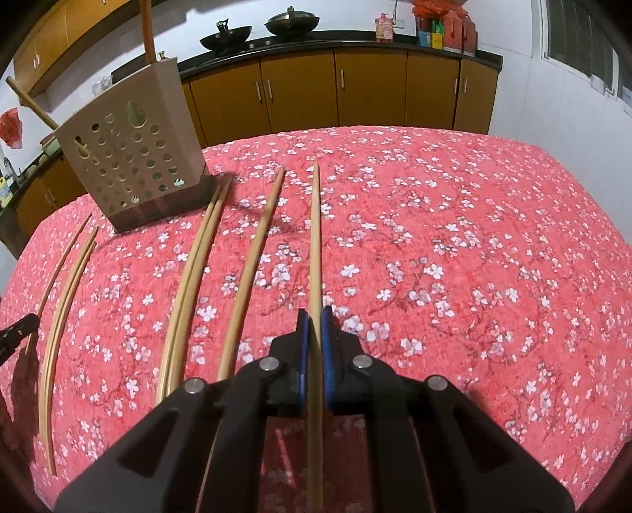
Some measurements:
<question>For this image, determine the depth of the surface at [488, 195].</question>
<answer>Roughly 19.5 cm.</answer>
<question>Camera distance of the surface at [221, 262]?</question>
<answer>Estimated at 16.4 cm.</answer>
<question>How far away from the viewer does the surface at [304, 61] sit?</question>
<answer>I'd estimate 91.9 cm.</answer>
